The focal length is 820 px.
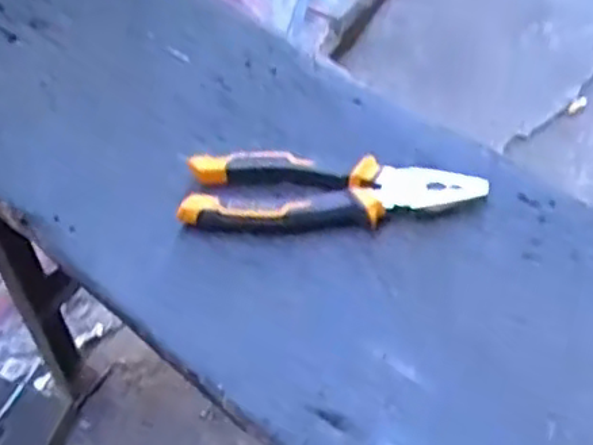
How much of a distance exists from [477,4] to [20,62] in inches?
29.88

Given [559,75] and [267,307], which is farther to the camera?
[559,75]

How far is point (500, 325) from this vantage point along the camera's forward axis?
0.494 metres

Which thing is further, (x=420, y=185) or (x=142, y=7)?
(x=142, y=7)

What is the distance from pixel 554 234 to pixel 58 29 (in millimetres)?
423

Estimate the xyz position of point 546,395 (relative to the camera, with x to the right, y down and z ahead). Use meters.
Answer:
(0.143, 0.099, 0.468)

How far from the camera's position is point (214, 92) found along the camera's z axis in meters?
0.613

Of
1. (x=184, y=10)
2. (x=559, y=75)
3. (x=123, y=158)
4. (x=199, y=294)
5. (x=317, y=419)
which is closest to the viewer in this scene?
(x=317, y=419)

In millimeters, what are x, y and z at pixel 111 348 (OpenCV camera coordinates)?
(-213, 145, 952)

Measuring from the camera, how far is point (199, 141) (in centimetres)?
58.5

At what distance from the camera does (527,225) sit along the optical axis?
527 mm

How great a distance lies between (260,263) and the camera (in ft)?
1.731

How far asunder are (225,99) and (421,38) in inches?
25.28

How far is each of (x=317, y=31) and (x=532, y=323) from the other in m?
0.772

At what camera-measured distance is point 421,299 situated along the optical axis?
20.02 inches

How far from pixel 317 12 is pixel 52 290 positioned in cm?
58.3

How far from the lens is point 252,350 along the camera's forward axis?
19.61 inches

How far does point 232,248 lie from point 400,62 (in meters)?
0.702

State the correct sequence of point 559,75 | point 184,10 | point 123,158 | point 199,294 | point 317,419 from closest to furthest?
point 317,419 < point 199,294 < point 123,158 < point 184,10 < point 559,75

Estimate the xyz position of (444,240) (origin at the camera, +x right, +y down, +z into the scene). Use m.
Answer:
(0.096, 0.011, 0.527)

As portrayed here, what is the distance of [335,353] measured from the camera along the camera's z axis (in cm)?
49.3

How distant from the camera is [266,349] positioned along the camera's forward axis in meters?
0.498

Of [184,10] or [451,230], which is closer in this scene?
[451,230]
